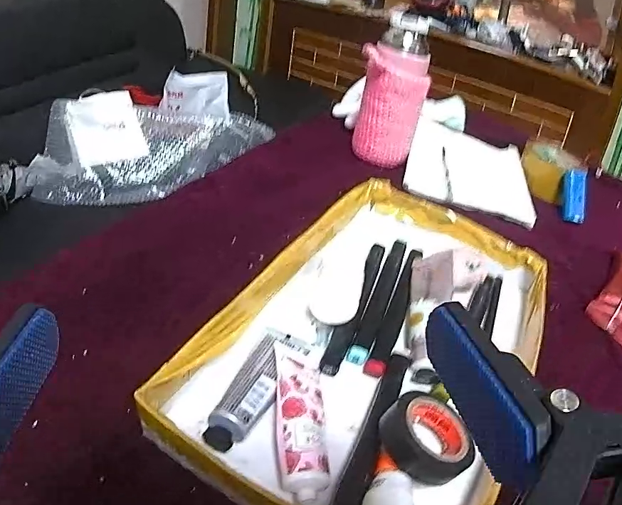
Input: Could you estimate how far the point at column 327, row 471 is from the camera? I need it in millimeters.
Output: 210 millimeters from the camera.
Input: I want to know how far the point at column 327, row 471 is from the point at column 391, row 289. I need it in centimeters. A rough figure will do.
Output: 17 centimeters
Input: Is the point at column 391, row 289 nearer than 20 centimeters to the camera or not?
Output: No.
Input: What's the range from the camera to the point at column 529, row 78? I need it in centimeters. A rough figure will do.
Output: The point at column 529, row 78 sits about 111 centimeters away.
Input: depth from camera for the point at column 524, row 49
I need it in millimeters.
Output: I'd estimate 1111 millimeters.
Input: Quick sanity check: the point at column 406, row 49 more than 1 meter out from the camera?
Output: No.
